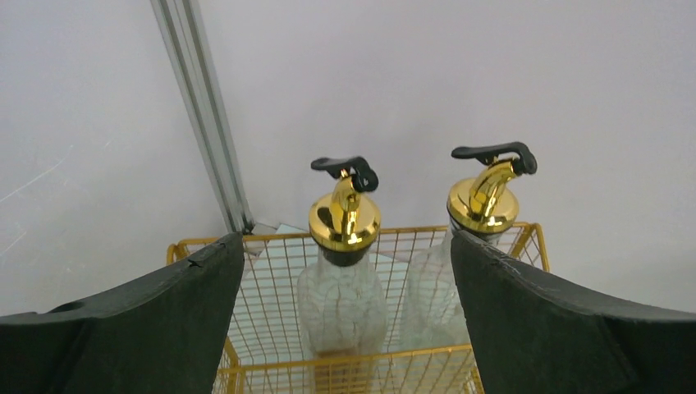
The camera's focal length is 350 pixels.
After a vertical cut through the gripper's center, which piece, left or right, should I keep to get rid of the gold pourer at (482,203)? Left
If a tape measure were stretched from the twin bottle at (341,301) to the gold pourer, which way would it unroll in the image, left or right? Right
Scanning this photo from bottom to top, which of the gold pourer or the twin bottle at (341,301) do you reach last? The gold pourer
